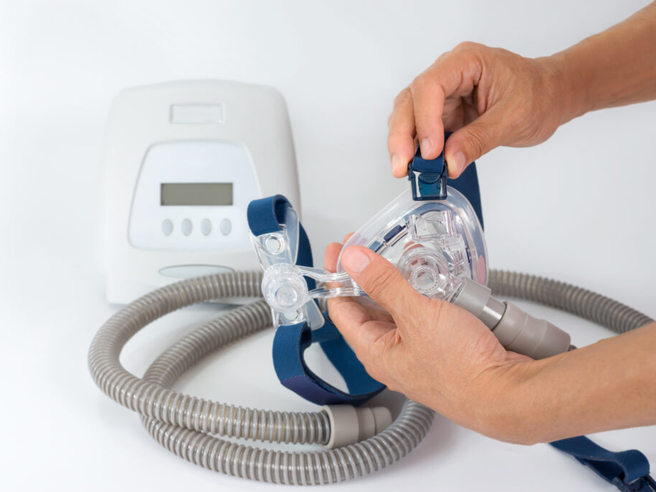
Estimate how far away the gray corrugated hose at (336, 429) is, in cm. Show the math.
Edges: (102, 327), (651, 320)
Physical size ≈ 34.8 cm
Apparent size = sqrt((651 - 102)^2 + (327 - 320)^2) = 549 px
Focal length ≈ 1470 px
Distance from the camera = focal length * physical size / apparent size = 1470 * 34.8 / 549 = 93.2 cm
